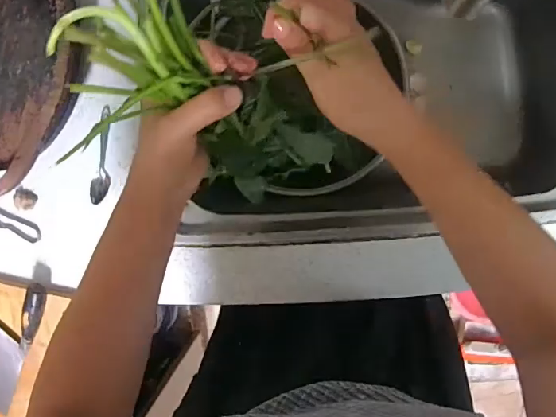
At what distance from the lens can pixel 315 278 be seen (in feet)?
1.921

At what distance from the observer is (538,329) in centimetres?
27.4

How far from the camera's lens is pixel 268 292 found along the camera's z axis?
594 mm

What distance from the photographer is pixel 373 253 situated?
1.883 ft

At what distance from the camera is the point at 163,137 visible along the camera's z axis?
0.326 meters

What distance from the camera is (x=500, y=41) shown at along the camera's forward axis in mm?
645

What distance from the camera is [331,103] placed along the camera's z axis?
328mm

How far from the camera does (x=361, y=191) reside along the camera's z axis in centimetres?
56.0

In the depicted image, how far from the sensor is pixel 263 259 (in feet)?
1.934
